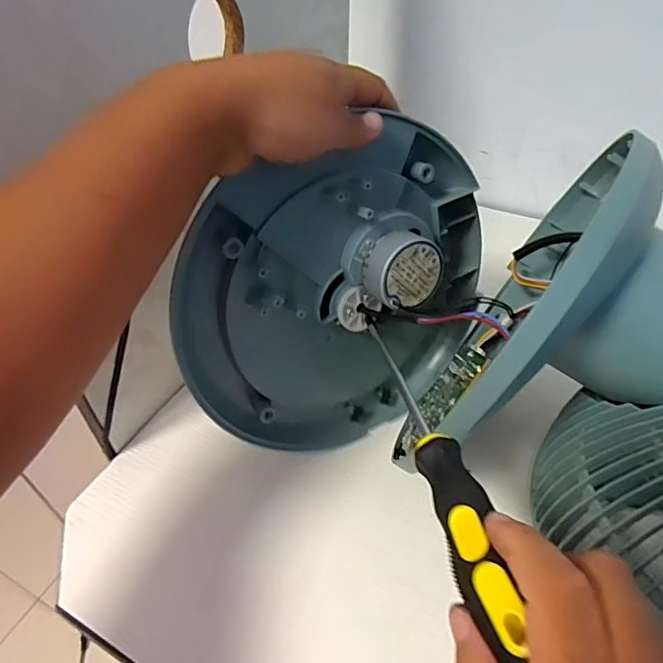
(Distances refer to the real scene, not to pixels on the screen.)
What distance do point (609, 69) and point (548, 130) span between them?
11.3cm

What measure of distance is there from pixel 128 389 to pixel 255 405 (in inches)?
4.40

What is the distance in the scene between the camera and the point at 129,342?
1.237 ft

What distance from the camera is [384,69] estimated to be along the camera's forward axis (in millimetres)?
583

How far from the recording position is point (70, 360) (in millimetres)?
209

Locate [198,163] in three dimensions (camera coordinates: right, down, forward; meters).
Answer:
(-0.060, -0.076, 0.230)

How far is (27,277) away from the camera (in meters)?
0.19

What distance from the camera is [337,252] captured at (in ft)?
1.06

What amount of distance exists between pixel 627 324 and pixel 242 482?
0.28m

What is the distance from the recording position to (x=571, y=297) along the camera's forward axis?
8.54 inches

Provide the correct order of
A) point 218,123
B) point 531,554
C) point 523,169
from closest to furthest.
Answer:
point 531,554 → point 218,123 → point 523,169

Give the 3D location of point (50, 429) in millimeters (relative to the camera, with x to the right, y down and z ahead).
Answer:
(-120, 42, 217)

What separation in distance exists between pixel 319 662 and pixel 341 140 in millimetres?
315

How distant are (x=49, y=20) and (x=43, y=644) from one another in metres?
1.14

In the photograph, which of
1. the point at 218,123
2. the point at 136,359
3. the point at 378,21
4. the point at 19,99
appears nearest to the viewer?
the point at 218,123

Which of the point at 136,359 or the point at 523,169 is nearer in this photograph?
the point at 136,359

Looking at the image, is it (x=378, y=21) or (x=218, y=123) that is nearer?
(x=218, y=123)

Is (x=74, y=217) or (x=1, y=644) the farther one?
(x=1, y=644)

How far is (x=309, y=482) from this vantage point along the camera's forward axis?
384 mm

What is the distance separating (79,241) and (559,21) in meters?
0.66

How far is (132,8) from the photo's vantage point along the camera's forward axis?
0.29 meters

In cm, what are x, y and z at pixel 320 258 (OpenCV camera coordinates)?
(-0.7, -4.6, 31.8)

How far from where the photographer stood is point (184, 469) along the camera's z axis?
39.7 cm
